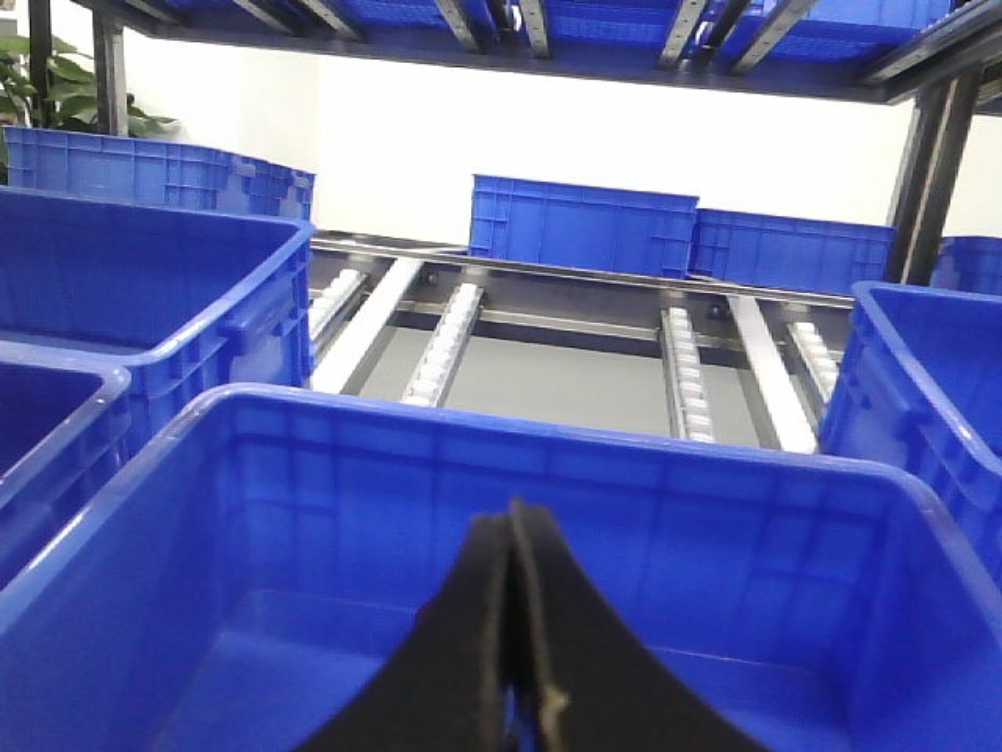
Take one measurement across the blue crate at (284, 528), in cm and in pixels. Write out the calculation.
True size ≈ 43.6 cm
Edges: (35, 568), (980, 568)
Size in the image = 980 − 35 = 945 px
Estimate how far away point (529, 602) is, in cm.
8.8
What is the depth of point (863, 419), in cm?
68.3
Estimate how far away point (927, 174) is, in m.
1.769
